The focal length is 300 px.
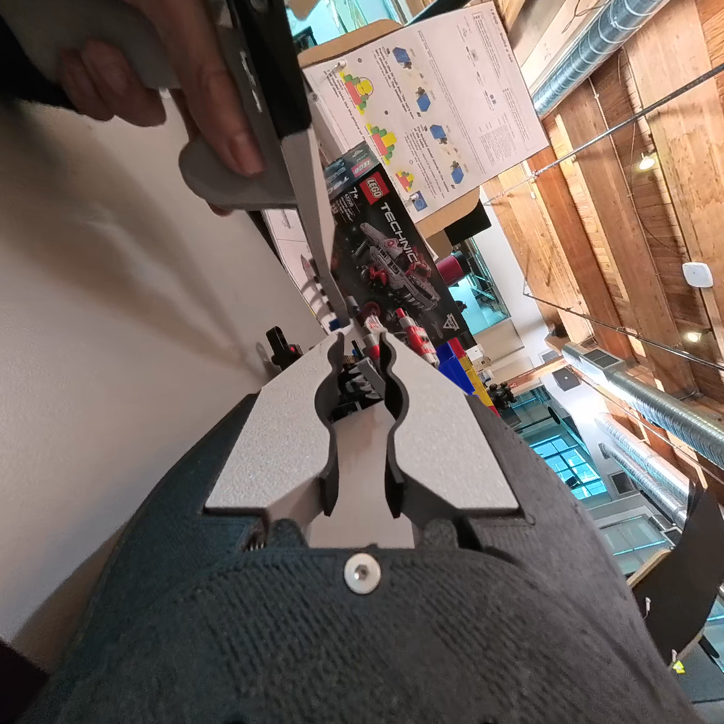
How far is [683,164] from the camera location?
255.8cm

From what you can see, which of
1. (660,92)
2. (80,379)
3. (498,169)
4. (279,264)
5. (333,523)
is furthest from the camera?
(660,92)

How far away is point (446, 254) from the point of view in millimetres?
1705

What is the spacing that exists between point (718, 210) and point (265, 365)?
418.5 centimetres

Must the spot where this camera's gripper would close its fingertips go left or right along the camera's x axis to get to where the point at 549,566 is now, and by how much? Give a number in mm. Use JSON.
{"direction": "right", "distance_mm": 33}

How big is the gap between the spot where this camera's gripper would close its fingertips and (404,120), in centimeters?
55.4

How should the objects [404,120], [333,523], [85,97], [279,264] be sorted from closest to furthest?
1. [85,97]
2. [333,523]
3. [279,264]
4. [404,120]

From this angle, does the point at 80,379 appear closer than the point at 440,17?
Yes

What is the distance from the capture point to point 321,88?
0.481 metres

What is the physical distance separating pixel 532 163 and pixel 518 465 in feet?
20.560

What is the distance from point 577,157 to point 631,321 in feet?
8.852

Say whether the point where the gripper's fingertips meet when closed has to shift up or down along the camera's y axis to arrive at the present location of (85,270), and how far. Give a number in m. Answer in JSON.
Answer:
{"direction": "up", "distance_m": 0.022}

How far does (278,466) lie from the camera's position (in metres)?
0.072

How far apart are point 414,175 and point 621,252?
4817 millimetres

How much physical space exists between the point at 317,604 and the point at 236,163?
15.1cm

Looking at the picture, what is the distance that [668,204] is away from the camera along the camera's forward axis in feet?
10.773

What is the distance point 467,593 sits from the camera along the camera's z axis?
4.7 cm

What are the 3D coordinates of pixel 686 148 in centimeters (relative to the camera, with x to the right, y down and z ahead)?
(268.4, -177.2, 251.6)

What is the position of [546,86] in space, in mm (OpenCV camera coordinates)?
(1758, -2623, 2892)

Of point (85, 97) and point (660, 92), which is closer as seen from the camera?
point (85, 97)

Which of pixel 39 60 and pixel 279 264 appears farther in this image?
pixel 279 264

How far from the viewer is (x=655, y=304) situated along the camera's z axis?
406.7cm

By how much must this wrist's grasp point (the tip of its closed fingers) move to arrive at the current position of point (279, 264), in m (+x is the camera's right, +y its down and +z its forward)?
(-0.083, -0.084, 0.152)

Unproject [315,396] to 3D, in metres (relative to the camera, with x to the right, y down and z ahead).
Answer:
(-0.014, 0.010, 0.093)

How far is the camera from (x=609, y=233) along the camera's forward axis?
3.866 meters

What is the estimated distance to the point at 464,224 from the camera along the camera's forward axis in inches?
63.84
